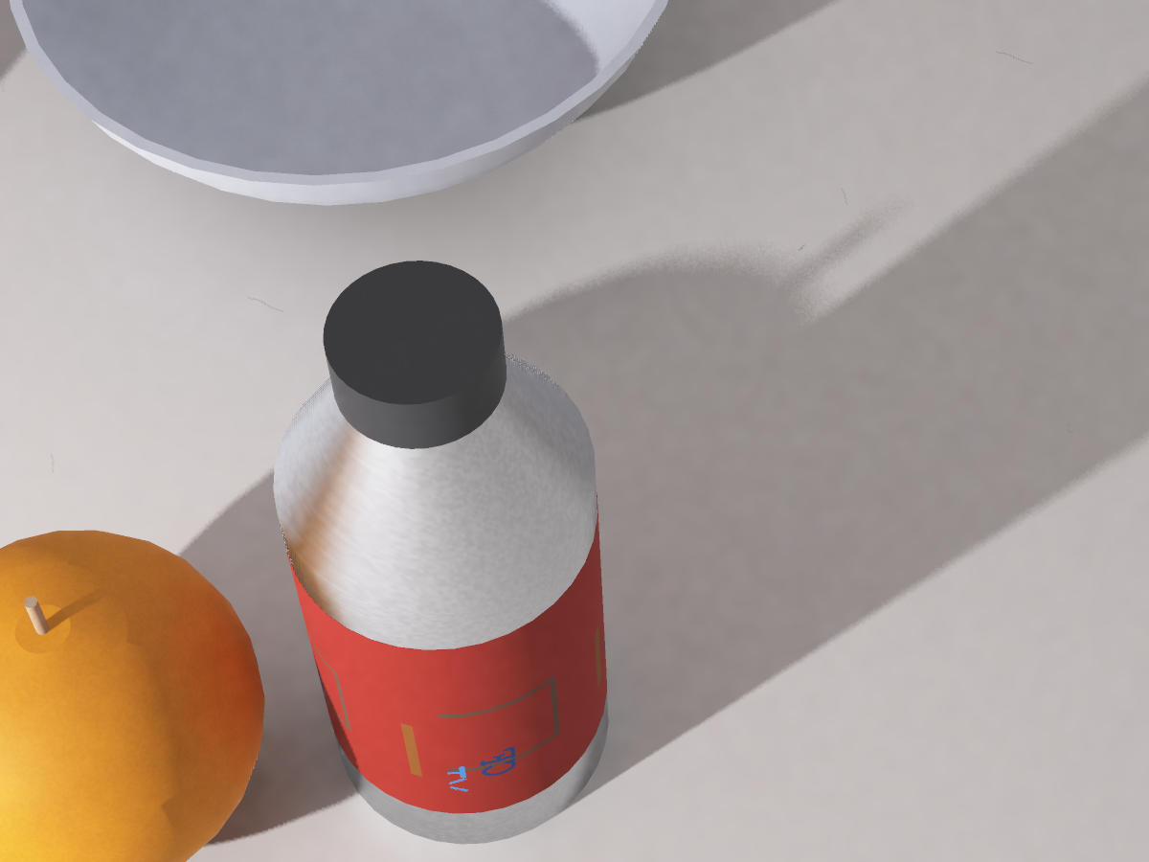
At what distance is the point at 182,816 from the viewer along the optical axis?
0.46 meters

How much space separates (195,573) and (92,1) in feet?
0.64

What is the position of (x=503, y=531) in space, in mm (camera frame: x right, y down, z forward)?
(-12, 17, 414)

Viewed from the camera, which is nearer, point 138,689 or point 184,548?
point 138,689

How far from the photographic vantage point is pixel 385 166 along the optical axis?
59.6 centimetres

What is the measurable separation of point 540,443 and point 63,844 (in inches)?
4.81

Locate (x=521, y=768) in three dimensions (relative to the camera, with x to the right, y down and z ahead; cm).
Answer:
(-1.1, 6.7, 47.4)

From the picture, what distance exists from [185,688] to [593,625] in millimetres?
79

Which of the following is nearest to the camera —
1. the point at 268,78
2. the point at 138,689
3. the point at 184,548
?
the point at 138,689

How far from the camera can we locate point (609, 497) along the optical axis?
544 mm

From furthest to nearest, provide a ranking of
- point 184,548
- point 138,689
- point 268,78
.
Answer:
1. point 268,78
2. point 184,548
3. point 138,689

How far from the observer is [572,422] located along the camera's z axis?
431 millimetres

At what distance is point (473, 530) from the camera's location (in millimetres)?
411

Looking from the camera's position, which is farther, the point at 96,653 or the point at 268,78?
the point at 268,78

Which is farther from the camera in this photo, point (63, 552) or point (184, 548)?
point (184, 548)

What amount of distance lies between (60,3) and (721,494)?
0.21 metres

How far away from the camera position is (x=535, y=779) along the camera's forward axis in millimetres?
481

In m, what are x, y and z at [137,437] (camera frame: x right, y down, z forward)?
(-0.102, 0.001, 0.558)

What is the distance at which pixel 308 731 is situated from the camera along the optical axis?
1.684 feet

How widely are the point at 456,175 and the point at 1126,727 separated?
19.4cm

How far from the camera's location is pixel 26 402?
56.5 centimetres

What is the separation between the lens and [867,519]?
0.54 m

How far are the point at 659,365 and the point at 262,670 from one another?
119mm
